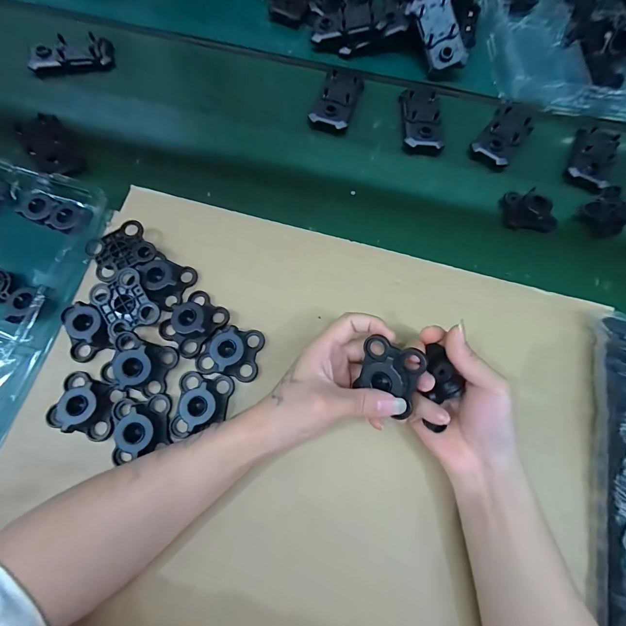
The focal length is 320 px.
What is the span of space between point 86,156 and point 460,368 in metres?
0.49

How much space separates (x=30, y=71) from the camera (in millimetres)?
438

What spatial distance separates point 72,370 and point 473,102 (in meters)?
0.59

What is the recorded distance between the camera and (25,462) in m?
0.28

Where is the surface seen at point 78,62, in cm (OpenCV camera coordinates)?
(-32.3, -34.5, 43.9)

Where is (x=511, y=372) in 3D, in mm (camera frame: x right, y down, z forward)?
(202, 61, 323)

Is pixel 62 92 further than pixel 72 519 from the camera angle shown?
Yes

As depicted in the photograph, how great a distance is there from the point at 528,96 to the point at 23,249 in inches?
26.32

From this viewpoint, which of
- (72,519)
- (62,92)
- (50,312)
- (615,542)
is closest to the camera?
(72,519)

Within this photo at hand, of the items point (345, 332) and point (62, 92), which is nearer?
point (345, 332)

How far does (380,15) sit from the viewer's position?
1.446ft

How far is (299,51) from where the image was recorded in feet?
1.54

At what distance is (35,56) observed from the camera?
434 mm

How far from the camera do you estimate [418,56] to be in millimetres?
456

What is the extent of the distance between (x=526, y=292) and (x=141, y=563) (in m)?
0.43

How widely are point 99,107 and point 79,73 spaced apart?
63 mm

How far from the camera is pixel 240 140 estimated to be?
1.428 feet

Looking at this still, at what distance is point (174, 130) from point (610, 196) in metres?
0.57

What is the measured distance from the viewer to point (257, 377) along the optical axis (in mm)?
310

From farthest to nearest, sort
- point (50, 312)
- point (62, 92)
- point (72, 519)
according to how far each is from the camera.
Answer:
point (62, 92) → point (50, 312) → point (72, 519)

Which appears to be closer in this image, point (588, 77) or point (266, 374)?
point (266, 374)

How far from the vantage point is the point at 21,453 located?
28.6cm

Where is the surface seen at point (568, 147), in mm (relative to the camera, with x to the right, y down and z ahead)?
(347, -224, 432)
